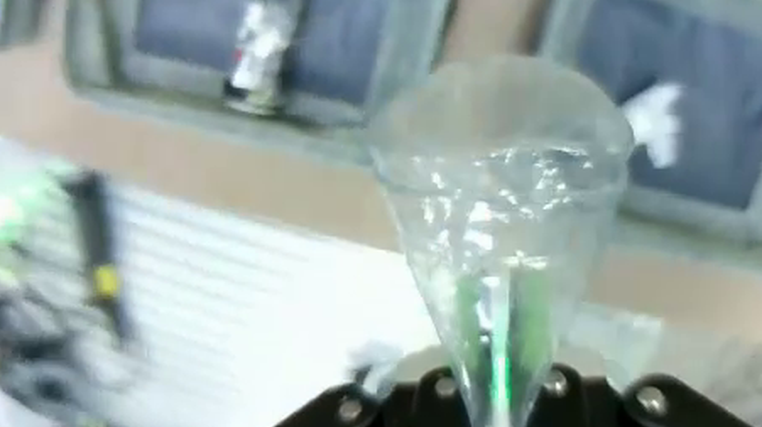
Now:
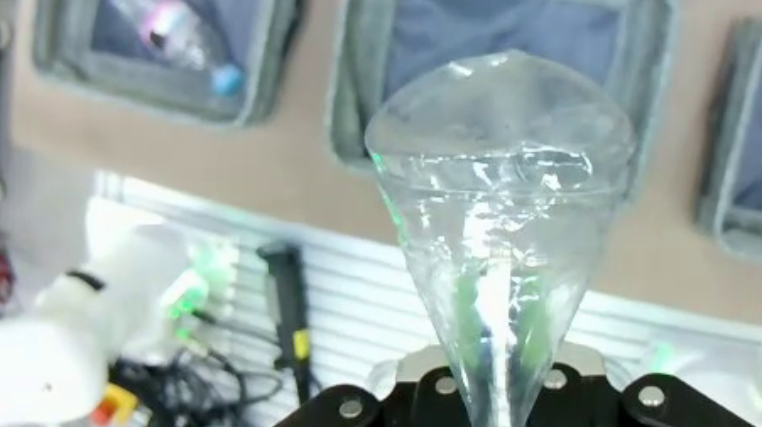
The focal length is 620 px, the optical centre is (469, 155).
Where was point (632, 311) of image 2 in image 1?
hidden
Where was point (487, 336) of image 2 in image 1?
moved
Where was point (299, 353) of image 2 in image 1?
[106, 288]
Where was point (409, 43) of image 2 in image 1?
out of view
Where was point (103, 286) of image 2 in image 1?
out of view
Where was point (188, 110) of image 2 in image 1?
out of view
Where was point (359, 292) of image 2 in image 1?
[162, 229]
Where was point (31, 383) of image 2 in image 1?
out of view
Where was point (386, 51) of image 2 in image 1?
out of view
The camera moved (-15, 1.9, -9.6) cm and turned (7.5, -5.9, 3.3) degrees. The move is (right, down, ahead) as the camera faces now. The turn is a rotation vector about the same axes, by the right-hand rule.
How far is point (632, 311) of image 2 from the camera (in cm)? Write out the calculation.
In image 1: hidden, so can't triangulate
Estimated depth ~ 79.2 cm
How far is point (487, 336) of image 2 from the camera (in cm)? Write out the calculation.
In image 1: it moved, so can't triangulate
Estimated depth ~ 10.1 cm
